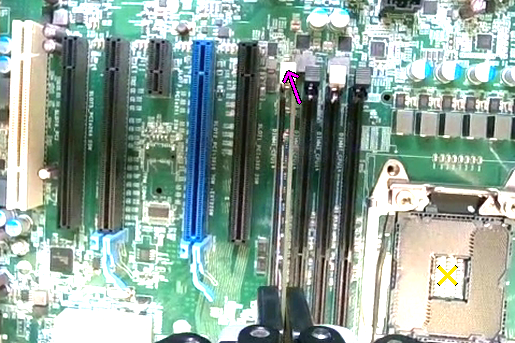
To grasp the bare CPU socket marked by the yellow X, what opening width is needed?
roughly 0.049 metres

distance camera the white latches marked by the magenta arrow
roughly 0.177 metres

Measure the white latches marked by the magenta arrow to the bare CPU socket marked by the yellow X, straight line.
roughly 0.117 metres

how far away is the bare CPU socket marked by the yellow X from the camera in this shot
roughly 0.190 metres

